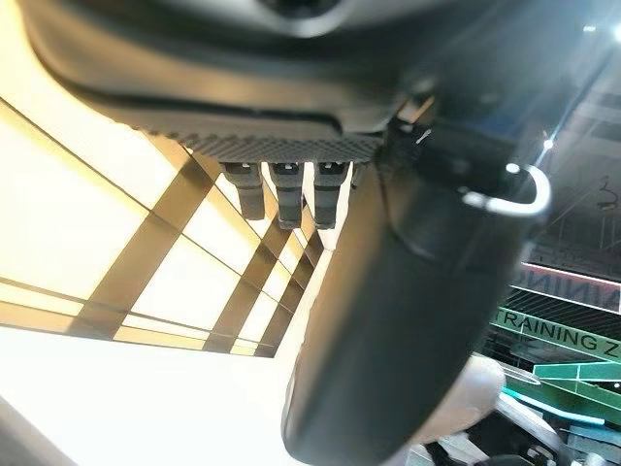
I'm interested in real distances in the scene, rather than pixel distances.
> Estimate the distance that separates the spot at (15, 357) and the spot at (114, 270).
Around 324 mm.
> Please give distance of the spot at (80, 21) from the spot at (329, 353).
Around 69 mm.
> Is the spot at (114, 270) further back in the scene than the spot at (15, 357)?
Yes.
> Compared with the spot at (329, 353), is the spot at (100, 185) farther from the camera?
Yes.
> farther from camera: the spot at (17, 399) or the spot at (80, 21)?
The spot at (17, 399).
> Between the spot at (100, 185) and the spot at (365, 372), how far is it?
Around 737 mm.
